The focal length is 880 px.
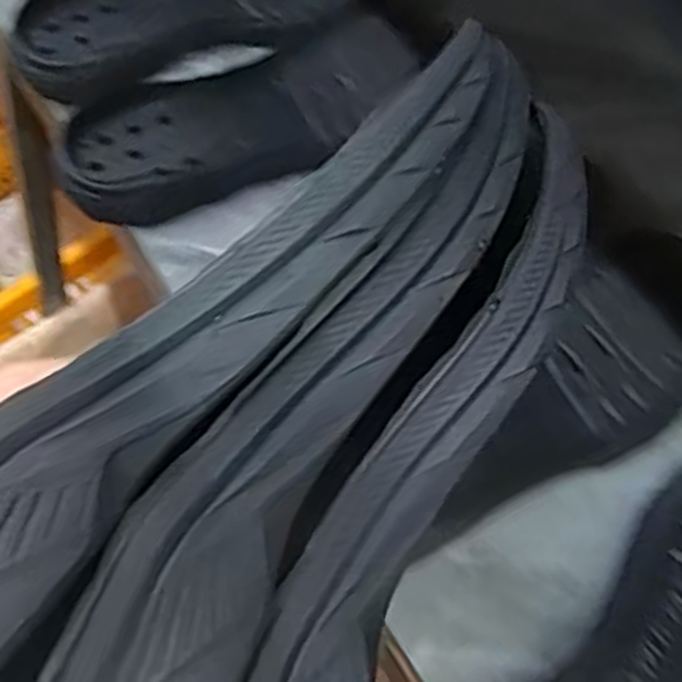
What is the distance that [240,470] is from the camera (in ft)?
0.792

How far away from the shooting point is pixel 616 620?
45.3 cm

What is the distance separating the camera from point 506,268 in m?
0.288

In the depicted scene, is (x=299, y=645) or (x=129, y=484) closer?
(x=129, y=484)

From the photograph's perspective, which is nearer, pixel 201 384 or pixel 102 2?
pixel 201 384

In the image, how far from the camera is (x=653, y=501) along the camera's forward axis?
0.488 m

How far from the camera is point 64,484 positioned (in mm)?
210

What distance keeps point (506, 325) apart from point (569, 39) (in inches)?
18.07

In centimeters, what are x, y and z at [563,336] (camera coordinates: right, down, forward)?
(12.3, -0.4, 52.1)

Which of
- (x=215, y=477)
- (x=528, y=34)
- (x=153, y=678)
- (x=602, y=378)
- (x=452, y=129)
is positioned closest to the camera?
(x=153, y=678)

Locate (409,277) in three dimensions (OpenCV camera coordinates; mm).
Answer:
(20, -19, 269)

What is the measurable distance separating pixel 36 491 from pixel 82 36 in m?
0.454

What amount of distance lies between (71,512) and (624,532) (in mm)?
342

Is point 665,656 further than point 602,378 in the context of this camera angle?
No

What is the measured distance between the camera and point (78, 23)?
57.4 centimetres

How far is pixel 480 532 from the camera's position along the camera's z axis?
46.6 centimetres

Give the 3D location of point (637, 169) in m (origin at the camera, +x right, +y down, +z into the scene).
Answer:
(0.190, -0.113, 0.595)

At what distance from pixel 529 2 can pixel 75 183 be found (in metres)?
0.389

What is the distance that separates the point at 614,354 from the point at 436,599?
0.176 m

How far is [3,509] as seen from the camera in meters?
0.202

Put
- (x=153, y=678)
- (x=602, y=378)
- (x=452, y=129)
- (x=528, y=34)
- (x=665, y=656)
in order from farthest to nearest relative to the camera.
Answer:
(x=528, y=34)
(x=602, y=378)
(x=665, y=656)
(x=452, y=129)
(x=153, y=678)

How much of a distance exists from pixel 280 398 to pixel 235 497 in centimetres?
3.1

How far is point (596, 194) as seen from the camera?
553 millimetres
